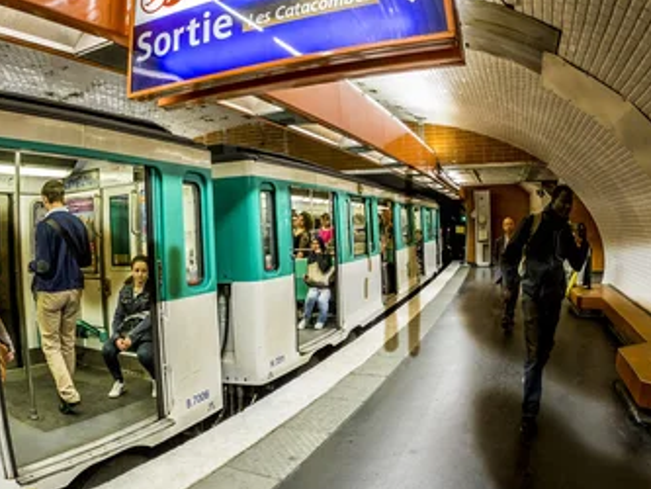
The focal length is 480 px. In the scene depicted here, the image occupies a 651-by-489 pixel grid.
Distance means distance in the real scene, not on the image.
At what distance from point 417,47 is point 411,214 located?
13098mm

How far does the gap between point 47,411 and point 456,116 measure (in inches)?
383

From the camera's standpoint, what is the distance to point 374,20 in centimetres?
198

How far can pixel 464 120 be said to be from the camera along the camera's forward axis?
11384 mm

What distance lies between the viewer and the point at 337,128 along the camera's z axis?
234 inches

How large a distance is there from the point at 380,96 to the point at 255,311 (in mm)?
5354

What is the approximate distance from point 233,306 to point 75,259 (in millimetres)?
2060

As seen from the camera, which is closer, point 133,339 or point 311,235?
point 133,339

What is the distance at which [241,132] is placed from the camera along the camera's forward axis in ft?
44.5

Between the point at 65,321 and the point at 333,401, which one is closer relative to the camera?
the point at 65,321

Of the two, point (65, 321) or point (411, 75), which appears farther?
point (411, 75)

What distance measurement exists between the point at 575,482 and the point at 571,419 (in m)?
1.28

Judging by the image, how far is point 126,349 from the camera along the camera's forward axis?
442 centimetres

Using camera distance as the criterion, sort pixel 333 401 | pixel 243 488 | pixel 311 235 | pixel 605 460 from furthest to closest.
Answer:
pixel 311 235 > pixel 333 401 > pixel 605 460 > pixel 243 488

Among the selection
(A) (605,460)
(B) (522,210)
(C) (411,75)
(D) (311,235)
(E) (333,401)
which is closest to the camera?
(A) (605,460)

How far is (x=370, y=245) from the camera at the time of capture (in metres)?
9.50

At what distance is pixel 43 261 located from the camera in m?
3.95

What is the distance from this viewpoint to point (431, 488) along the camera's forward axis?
3.47 m

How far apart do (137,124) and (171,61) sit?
1.70m

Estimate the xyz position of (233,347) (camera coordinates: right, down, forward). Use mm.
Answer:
(-1125, 1203, 5650)

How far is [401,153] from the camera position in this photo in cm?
950

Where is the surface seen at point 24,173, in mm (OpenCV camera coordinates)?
(-3901, -915, 5518)

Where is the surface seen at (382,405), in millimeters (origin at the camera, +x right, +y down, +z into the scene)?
(492, 1565, 5041)
